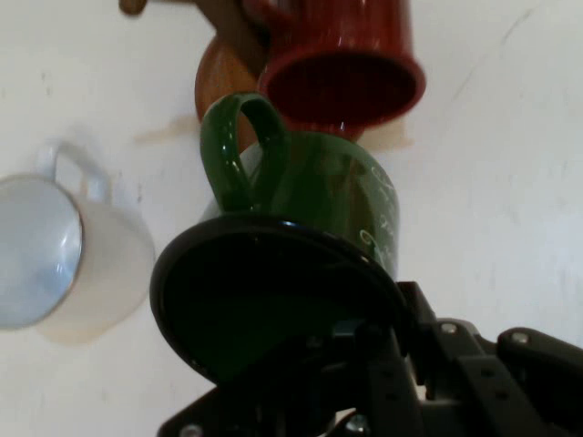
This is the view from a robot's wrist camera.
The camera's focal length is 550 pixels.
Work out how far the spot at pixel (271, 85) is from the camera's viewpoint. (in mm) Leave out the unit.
334
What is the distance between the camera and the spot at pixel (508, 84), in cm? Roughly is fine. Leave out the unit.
39
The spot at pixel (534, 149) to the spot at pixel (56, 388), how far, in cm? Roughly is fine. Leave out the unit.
41
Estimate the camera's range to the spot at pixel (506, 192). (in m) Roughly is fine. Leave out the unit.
0.38
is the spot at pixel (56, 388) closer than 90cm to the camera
yes
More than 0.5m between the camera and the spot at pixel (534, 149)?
no
